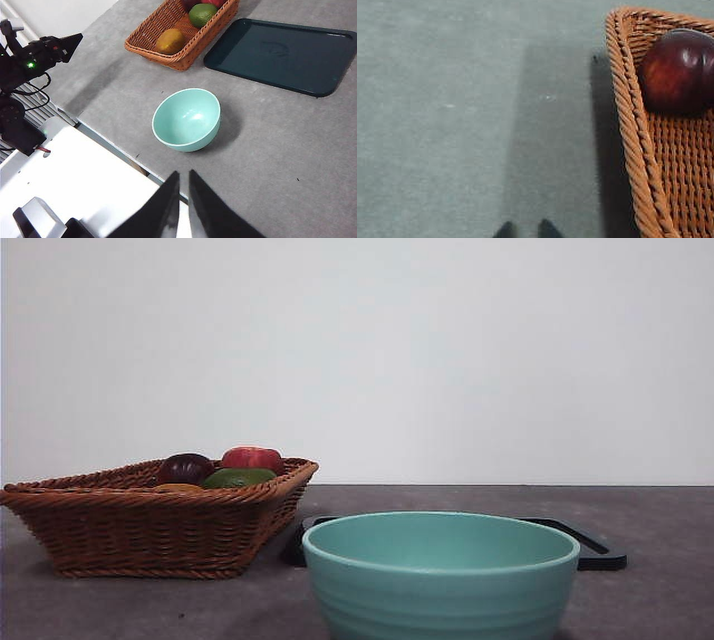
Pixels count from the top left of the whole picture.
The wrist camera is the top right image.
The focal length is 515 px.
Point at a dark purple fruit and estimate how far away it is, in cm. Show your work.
Position in the image: (685, 70)
Edges: (673, 113), (690, 30)
Apparent span = √((690 - 673)² + (113 - 30)²) = 85 px
Actual span ≈ 6.3 cm
Distance = focal length · actual span / apparent span = 515 · 6.3 / 85 = 38.2 cm
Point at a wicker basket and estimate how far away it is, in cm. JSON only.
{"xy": [646, 181], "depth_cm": 24.4}
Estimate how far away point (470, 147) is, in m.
0.334
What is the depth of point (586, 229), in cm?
29.0
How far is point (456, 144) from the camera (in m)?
0.335
